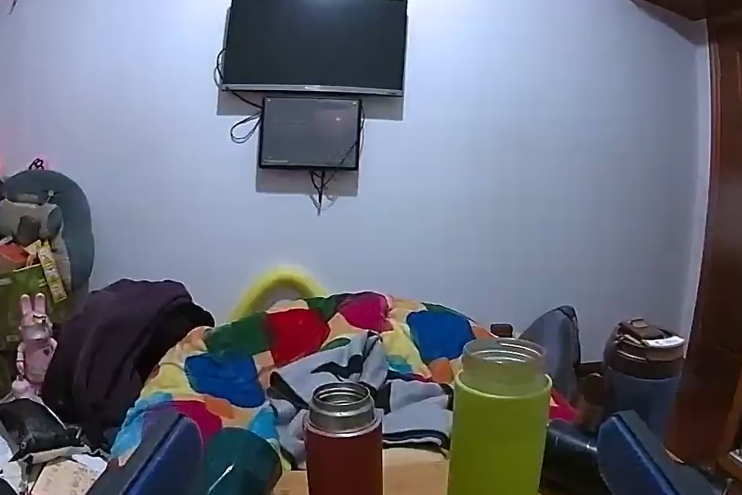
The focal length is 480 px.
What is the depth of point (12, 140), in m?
1.58
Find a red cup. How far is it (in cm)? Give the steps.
Position in the image: (343, 417)
Edges: (306, 465), (382, 463)
Span in pixels = √((382 - 306)² + (465 - 463)²) = 76 px
Real span ≈ 5.7 cm
Distance = focal length · real span / span in pixels = 480 · 5.7 / 76 = 36.0 cm
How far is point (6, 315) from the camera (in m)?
1.29
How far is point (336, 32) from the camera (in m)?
1.77
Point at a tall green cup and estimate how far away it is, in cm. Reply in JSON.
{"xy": [502, 389], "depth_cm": 26.9}
